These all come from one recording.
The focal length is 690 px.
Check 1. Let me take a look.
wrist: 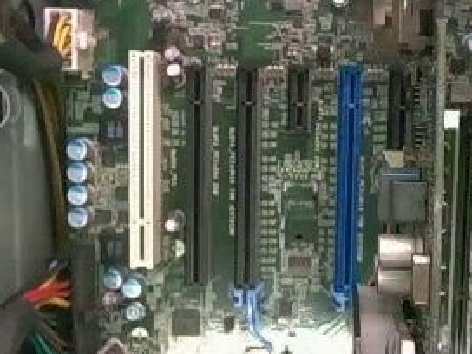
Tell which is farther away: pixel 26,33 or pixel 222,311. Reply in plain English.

Measured from the camera, the farther of pixel 26,33 and pixel 222,311 is pixel 222,311.

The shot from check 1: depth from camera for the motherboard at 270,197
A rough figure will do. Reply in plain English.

The z-distance from the camera to the motherboard at 270,197 is 0.29 m.

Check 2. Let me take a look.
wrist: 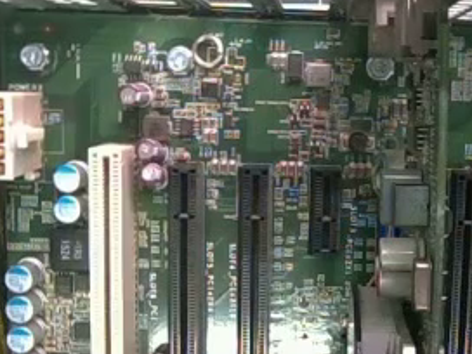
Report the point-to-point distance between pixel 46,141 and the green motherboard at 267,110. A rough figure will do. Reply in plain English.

The vector from pixel 46,141 to the green motherboard at 267,110 has a length of 0.07 m.

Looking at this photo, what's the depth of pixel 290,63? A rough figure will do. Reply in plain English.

Pixel 290,63 appears at a camera distance of 0.20 m.

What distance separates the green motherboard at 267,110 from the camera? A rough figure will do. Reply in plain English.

Measured from the camera, the green motherboard at 267,110 is 0.20 m away.

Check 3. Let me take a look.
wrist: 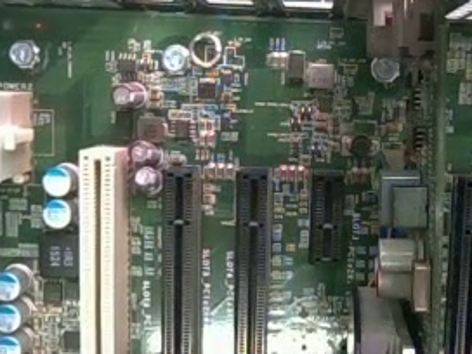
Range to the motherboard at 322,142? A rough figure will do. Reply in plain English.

The motherboard at 322,142 lies at roughly 0.19 m from the camera.

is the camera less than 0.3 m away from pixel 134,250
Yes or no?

yes

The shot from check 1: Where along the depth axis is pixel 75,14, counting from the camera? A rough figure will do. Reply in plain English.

Pixel 75,14 is at a depth of 0.27 m.

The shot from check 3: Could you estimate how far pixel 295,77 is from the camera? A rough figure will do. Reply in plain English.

Pixel 295,77 sits 0.19 m from the camera.

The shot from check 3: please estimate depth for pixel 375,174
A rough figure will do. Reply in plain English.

From where the picture was taken, pixel 375,174 is about 0.19 m away.

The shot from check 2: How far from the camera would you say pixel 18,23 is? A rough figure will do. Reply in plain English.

From where the picture was taken, pixel 18,23 is about 0.21 m away.

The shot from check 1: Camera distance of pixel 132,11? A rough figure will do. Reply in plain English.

Looking through the camera, pixel 132,11 is about 0.28 m away.

